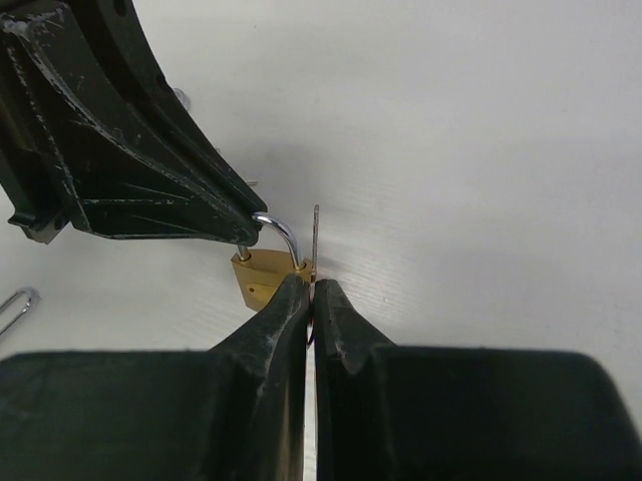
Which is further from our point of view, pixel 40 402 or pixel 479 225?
pixel 479 225

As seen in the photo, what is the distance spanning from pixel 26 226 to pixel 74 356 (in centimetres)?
17.3

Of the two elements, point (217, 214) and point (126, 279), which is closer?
point (217, 214)

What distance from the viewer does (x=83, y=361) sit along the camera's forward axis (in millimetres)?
33

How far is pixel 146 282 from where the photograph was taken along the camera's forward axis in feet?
0.942

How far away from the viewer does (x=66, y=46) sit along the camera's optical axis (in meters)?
0.130

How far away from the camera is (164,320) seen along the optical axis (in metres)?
0.278

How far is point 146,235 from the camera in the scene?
0.194 metres

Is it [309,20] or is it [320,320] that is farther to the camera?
[309,20]

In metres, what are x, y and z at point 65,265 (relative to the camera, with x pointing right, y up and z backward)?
(-0.196, -0.021, -0.303)

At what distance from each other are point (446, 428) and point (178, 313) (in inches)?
10.76

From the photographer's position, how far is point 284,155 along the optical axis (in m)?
0.290

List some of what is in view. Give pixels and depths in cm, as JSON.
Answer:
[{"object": "key", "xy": [316, 232], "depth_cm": 26.9}, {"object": "brass padlock", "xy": [263, 273], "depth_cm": 21.6}]

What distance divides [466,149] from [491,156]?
0.053 ft

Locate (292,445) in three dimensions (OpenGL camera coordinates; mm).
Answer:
(-4, -35, -65)

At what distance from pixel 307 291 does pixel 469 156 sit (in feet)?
0.621

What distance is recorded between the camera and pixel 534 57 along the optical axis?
0.273 metres

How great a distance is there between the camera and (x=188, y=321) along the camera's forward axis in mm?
275
